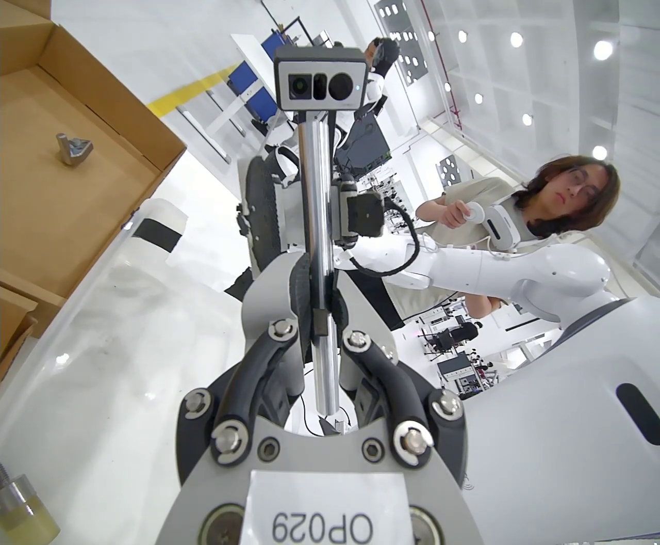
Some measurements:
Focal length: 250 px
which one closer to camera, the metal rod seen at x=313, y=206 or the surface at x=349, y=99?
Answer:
metal rod seen at x=313, y=206
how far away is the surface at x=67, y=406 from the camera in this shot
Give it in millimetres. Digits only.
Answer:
183
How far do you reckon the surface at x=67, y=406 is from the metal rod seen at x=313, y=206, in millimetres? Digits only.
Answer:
253
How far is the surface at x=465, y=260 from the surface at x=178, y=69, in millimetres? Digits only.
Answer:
2684
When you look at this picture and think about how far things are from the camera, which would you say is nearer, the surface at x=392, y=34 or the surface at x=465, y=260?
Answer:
surface at x=465, y=260
